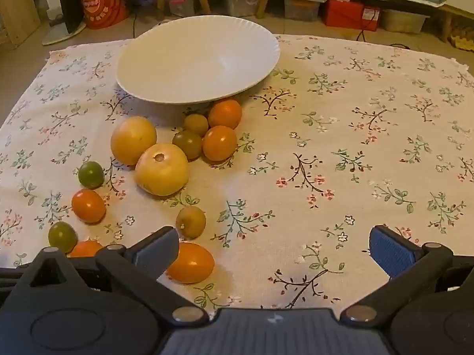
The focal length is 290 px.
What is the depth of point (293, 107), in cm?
34.0
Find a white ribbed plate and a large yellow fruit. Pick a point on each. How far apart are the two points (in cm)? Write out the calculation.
White ribbed plate: pixel (202, 58), depth ≈ 39.3 cm
Large yellow fruit: pixel (163, 165), depth ≈ 24.7 cm
Difference in the image plane ≈ 14.9 cm
Depth difference = 39.3 − 24.7 = 14.6 cm
Distance = √(difference in the image plane² + depth difference²) = √(14.9² + 14.6²) = 20.9 cm
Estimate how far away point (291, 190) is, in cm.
26.9
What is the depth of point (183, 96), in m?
0.316
